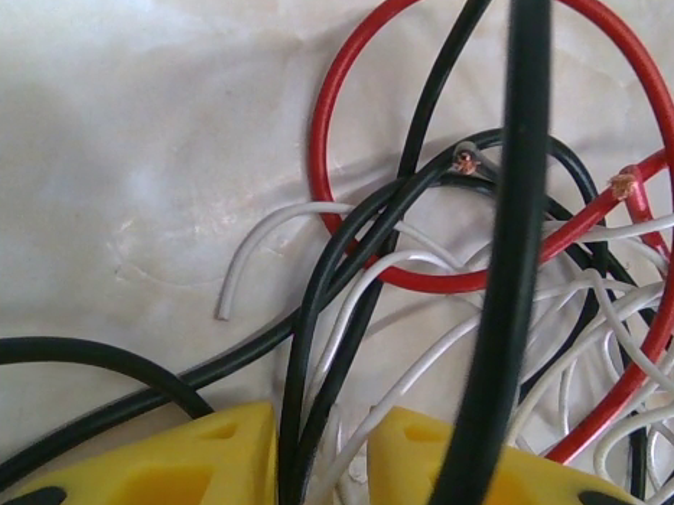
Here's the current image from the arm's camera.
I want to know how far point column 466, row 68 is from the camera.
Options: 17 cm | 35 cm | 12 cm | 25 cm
12 cm
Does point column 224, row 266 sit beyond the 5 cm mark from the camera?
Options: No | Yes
Yes
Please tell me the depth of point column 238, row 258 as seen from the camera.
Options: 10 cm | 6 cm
10 cm
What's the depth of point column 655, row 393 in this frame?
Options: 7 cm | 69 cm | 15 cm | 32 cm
15 cm
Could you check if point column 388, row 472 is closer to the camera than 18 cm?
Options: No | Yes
Yes
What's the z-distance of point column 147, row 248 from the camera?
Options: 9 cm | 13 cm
9 cm
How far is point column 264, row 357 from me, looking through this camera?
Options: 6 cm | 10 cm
10 cm
